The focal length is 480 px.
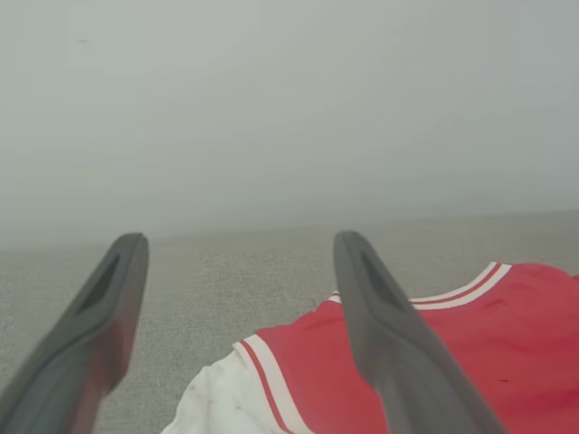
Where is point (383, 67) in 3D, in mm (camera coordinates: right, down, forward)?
(119, -191, 614)

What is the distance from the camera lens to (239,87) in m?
0.580

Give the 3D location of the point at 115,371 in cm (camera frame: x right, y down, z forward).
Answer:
(-3.1, 2.7, 8.1)

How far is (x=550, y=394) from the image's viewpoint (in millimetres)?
275

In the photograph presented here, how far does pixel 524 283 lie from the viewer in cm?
37.4

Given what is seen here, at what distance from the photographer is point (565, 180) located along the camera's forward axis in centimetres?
77.7

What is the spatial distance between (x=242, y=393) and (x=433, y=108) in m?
0.513

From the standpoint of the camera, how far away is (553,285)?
37.0cm

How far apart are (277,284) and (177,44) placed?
0.324m

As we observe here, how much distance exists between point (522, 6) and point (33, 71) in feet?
2.005

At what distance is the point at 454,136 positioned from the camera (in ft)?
2.258

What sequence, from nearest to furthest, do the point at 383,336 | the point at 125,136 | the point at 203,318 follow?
the point at 383,336
the point at 203,318
the point at 125,136

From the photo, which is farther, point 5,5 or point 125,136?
point 125,136

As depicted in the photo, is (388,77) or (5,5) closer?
(5,5)

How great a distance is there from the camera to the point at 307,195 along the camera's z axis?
67.3cm

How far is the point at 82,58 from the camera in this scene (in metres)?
0.521

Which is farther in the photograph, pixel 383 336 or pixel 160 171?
pixel 160 171

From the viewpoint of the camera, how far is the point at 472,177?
72.9 centimetres

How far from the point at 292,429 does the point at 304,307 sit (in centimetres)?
12.0

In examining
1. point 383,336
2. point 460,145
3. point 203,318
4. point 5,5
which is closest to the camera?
point 383,336

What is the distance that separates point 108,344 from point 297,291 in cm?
29.8

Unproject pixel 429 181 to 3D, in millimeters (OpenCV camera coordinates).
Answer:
(206, -52, 713)

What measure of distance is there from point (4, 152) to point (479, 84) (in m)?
0.621
